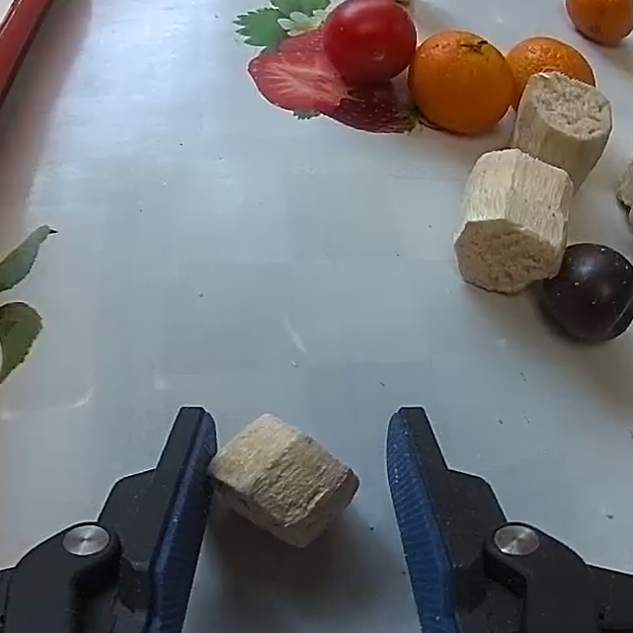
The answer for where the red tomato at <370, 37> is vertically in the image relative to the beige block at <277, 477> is up.
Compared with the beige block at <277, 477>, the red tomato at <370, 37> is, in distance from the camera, farther.
